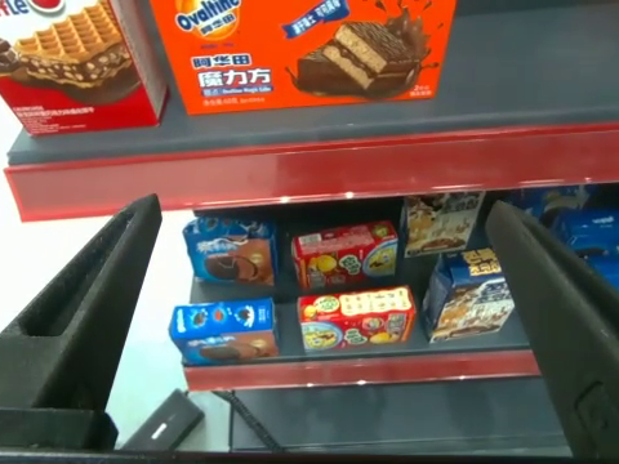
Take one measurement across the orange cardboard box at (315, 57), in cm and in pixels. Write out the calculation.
Real span ≈ 16.4 cm
Edges: (169, 57), (444, 57)
Span in pixels = 444 - 169 = 275 px
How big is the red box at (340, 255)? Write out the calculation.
Real span ≈ 14.6 cm
Edges: (294, 263), (397, 246)
Span in pixels = √((397 - 294)² + (263 - 246)²) = 104 px
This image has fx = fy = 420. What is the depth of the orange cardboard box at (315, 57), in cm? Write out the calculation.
Depth = focal length × real span / span in pixels = 420 × 16.4 / 275 = 25.0 cm
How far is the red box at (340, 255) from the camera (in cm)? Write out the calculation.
Depth = focal length × real span / span in pixels = 420 × 14.6 / 104 = 59.0 cm
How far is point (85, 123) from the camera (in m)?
0.27
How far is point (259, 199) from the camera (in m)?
0.28
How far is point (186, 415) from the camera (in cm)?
101.1
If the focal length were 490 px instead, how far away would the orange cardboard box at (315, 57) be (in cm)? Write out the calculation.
Depth = focal length × real span / span in pixels = 490 × 16.4 / 275 = 29.2 cm
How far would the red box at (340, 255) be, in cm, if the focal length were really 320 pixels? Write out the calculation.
Depth = focal length × real span / span in pixels = 320 × 14.6 / 104 = 44.9 cm
